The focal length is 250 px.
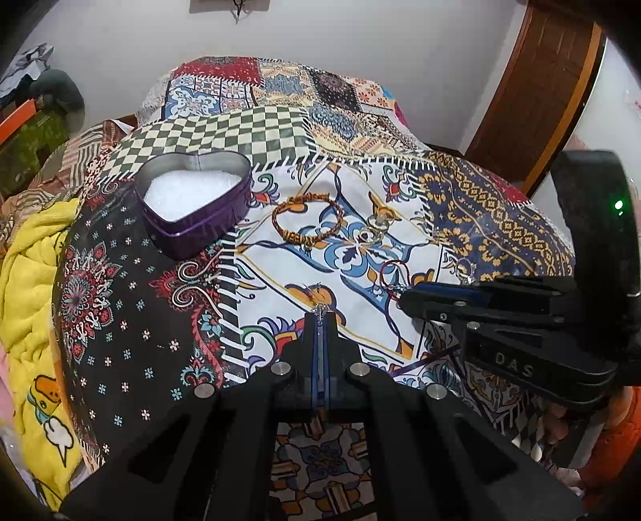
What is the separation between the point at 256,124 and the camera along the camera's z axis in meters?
0.244

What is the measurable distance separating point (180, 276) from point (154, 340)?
0.047m

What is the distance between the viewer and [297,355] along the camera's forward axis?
0.090 metres

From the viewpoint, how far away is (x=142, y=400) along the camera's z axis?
0.287 feet

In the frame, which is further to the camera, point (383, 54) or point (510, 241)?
point (383, 54)

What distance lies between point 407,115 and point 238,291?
1946mm

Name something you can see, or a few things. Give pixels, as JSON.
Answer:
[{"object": "small silver earring", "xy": [321, 307]}, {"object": "yellow blanket", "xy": [28, 301]}, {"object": "wooden door", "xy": [549, 80]}, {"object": "purple heart-shaped tin", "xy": [194, 204]}, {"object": "orange braided bracelet", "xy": [307, 221]}]

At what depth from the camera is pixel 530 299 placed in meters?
0.114

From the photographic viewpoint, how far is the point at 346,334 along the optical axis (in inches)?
5.59

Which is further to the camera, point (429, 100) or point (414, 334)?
point (429, 100)

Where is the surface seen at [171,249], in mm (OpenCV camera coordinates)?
(-101, -6, 143)

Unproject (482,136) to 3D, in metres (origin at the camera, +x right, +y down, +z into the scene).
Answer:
(1.396, -1.056, 1.618)

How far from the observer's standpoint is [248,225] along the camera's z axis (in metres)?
0.186

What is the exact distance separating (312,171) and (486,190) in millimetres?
228

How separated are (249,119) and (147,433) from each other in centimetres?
29.8

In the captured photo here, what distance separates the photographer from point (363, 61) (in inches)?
45.18

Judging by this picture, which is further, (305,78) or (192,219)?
(305,78)

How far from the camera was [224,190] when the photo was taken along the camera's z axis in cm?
17.5
